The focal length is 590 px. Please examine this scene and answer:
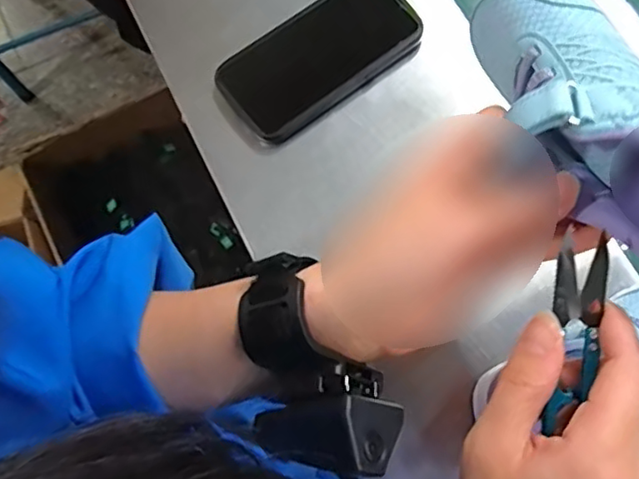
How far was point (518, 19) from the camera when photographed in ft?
0.859

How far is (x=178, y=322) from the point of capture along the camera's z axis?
29.6cm

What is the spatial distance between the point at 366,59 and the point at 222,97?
116 millimetres

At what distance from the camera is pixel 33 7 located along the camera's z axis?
4.517 feet

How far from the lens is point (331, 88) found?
0.460m

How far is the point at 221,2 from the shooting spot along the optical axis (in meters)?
0.491

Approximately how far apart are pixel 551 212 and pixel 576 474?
0.338 feet

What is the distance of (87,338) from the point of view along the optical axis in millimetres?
300

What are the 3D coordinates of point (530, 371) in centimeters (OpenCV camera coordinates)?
(8.2, 5.1, 22.2)

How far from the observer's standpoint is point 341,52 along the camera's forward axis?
0.467 m

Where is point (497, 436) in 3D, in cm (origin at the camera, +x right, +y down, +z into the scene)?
(6.9, 7.5, 22.2)

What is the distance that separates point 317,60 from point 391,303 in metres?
0.277

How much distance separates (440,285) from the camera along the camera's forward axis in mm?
254

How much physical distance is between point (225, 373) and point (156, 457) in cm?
9.0

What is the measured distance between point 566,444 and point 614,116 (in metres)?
0.123

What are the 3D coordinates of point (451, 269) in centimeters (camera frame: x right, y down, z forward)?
(5.8, 1.3, 25.2)

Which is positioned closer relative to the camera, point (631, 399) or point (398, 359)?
point (631, 399)

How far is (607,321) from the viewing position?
0.734ft

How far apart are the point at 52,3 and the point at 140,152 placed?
19.62 inches
